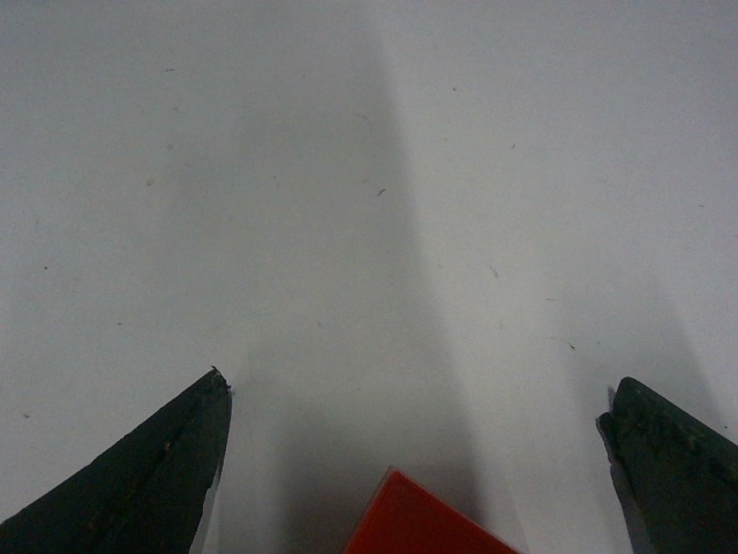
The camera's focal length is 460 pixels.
### Locate the magnetic block and estimate the distance from the camera (centimetres).
(424, 519), 7.4cm

